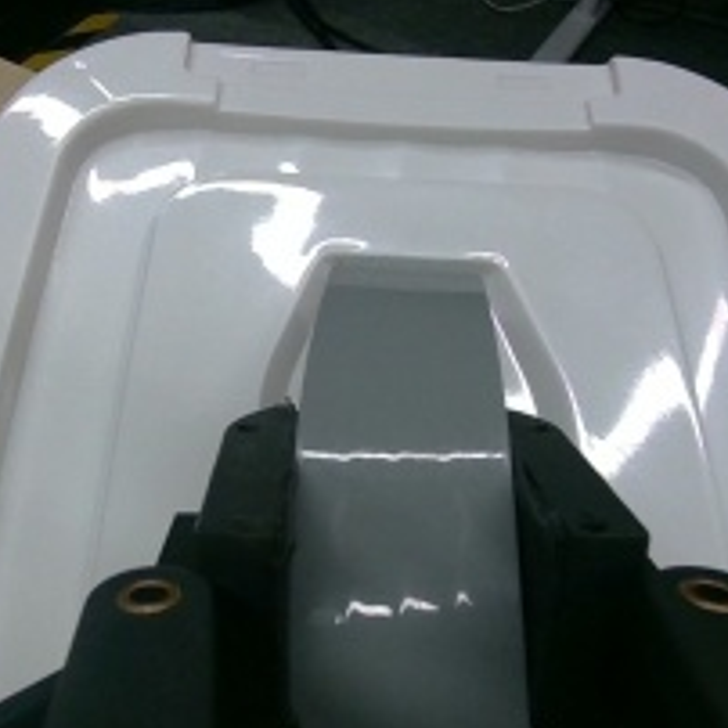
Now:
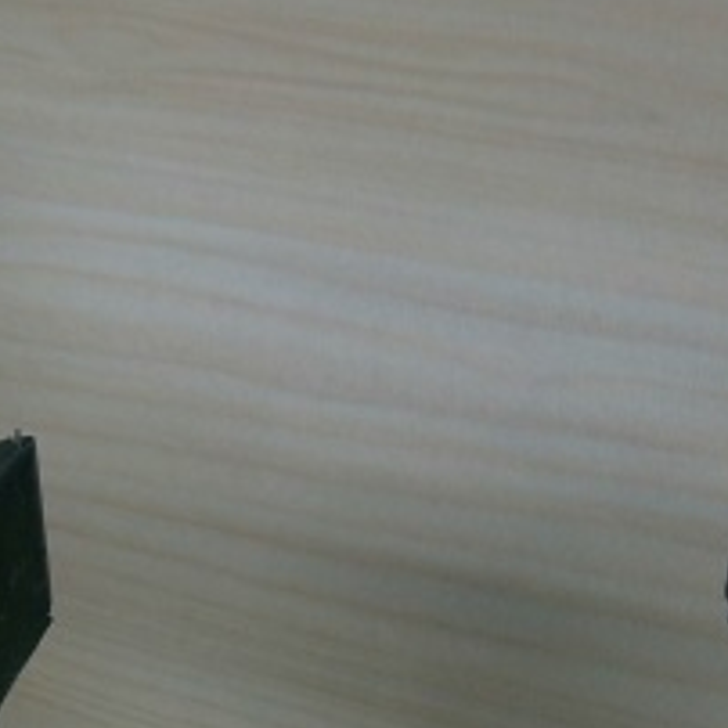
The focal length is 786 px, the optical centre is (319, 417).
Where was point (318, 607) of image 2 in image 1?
out of view
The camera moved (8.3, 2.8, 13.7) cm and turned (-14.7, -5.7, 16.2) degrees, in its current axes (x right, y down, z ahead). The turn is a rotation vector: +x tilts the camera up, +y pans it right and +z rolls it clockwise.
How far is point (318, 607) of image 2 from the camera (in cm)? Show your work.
Match in image 1: out of view, so can't triangulate
Depth by eye ≈ 15.5 cm
